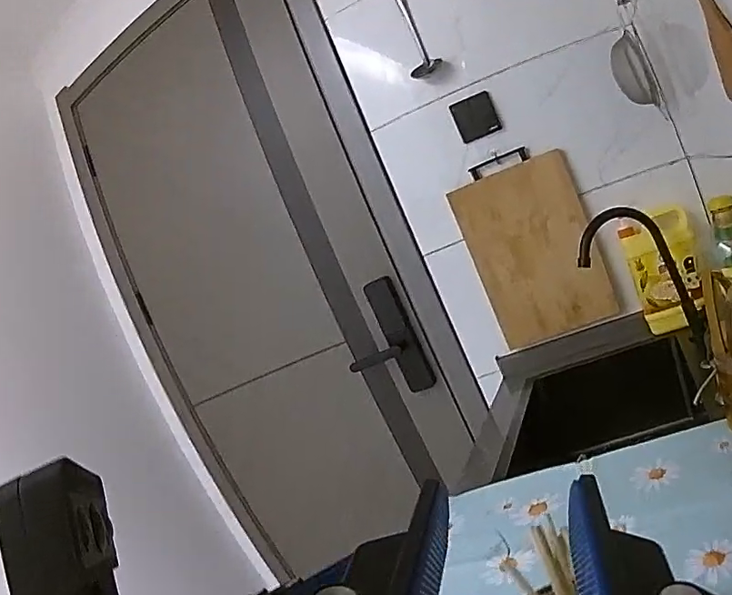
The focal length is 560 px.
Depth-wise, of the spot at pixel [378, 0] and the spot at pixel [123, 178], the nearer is the spot at pixel [378, 0].
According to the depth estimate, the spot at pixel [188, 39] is 1.348 m from the camera.
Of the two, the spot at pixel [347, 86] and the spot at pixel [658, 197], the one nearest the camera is the spot at pixel [658, 197].
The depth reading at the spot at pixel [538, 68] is 1.027 m.
